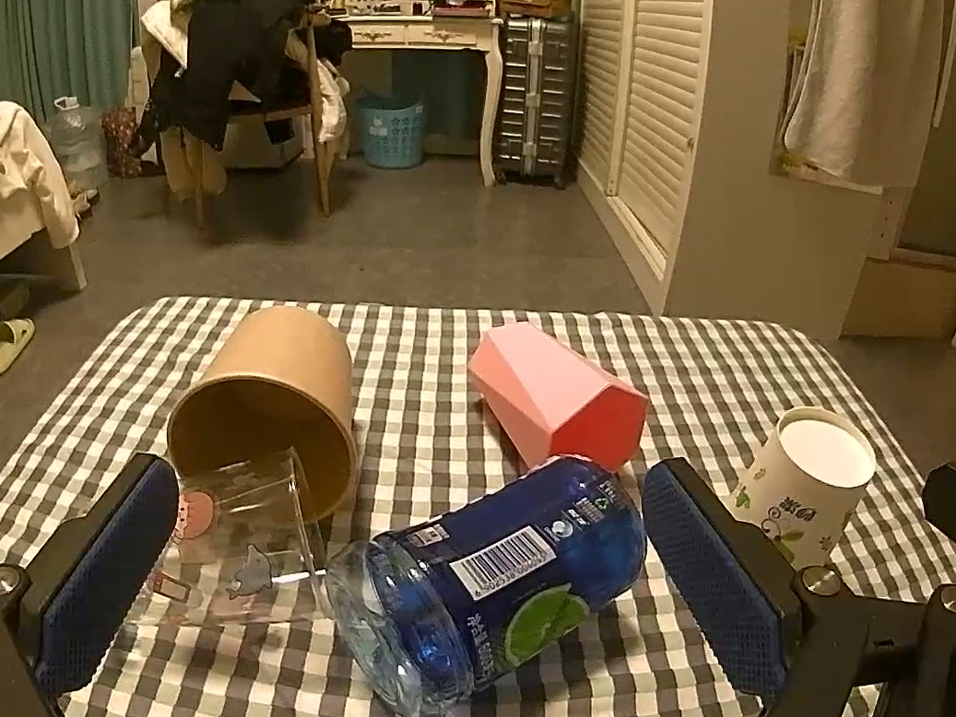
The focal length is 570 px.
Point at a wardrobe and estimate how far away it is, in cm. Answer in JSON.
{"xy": [670, 38], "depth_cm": 136.0}
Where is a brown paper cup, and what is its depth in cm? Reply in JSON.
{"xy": [274, 406], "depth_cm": 25.9}
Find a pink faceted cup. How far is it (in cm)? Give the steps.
Position in the image: (555, 397)
Endpoints: (518, 459), (583, 356)
Size in the image = √((583 − 518)² + (459 − 356)²) = 122 px
Physical size ≈ 6.2 cm
Depth = focal length × physical size ÷ size in the image = 570 × 6.2 ÷ 122 = 29.0 cm
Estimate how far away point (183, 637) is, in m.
0.197
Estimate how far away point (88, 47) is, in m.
2.706
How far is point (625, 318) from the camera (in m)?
0.431
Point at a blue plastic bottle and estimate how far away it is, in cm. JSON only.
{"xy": [495, 581], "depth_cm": 16.6}
